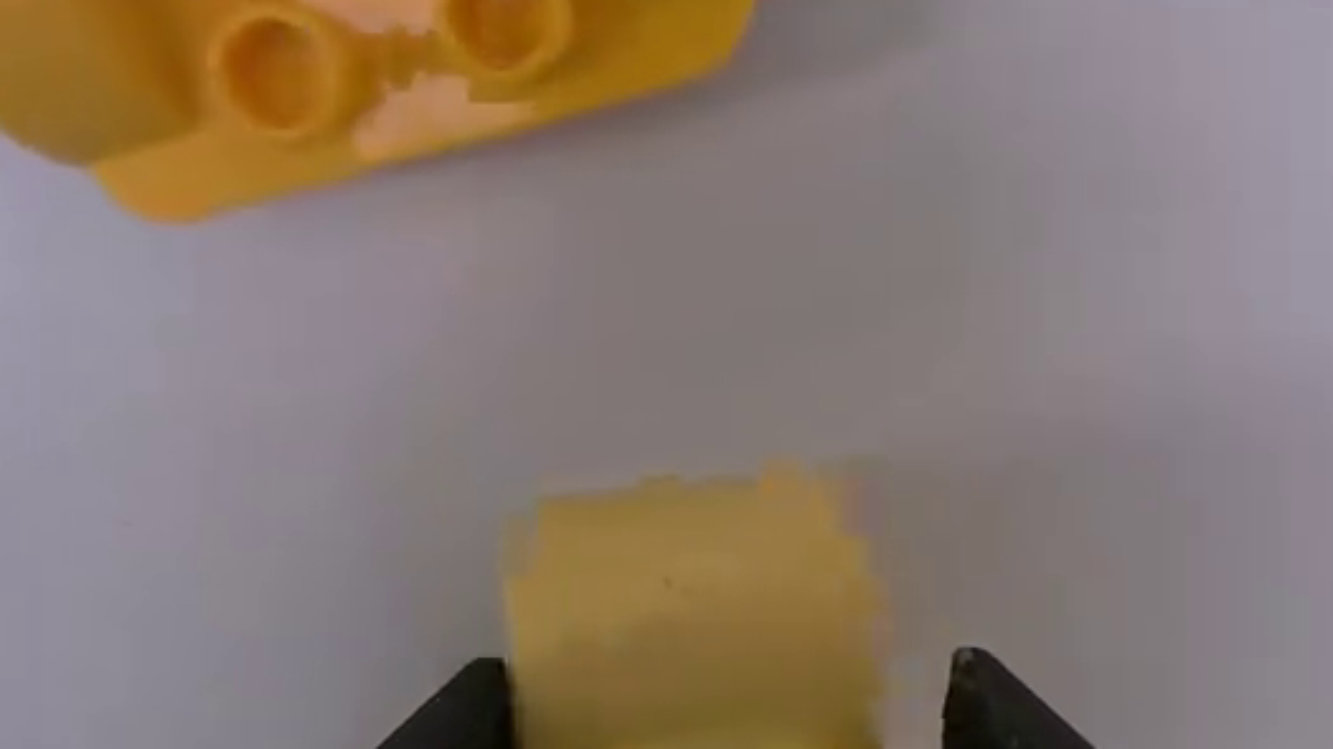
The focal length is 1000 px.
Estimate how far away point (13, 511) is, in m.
0.098
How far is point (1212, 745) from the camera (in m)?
0.112
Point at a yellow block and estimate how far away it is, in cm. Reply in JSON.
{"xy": [702, 641], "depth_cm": 8.2}
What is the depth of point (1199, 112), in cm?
9.2
